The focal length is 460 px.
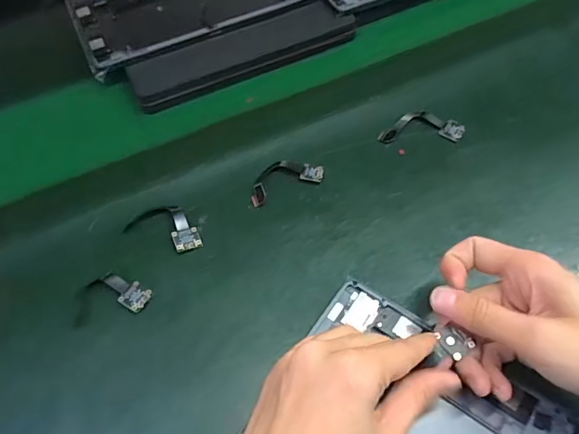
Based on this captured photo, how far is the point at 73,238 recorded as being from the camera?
1.265 ft

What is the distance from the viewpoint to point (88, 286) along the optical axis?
35.9cm

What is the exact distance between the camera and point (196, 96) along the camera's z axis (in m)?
0.47

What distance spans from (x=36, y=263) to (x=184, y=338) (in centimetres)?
14.4

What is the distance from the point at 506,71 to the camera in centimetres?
48.4

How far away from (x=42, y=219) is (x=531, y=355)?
38.6 centimetres

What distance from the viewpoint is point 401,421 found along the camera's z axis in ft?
0.83

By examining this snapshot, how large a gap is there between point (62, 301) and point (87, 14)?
0.34m

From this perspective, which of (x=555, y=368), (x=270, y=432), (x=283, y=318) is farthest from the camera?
(x=283, y=318)

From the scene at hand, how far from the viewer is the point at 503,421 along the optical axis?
0.29 meters

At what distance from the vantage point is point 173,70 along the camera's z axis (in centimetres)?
47.0

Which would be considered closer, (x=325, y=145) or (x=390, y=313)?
(x=390, y=313)

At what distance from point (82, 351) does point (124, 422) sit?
6.2 centimetres

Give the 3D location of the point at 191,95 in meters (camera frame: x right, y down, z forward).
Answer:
(-0.101, -0.124, 0.469)

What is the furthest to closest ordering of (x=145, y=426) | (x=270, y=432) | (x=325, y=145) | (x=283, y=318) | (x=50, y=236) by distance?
(x=325, y=145), (x=50, y=236), (x=283, y=318), (x=145, y=426), (x=270, y=432)

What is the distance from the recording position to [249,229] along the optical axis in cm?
38.9

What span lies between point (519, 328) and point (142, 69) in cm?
41.0

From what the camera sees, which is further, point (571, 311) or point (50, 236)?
point (50, 236)

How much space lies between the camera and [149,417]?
0.31m

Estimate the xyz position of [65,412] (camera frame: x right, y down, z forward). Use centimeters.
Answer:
(-15.2, 13.3, 31.1)

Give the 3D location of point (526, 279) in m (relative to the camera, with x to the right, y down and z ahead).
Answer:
(0.142, 0.037, 0.279)

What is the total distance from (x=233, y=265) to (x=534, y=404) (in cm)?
23.1

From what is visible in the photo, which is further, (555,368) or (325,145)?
(325,145)
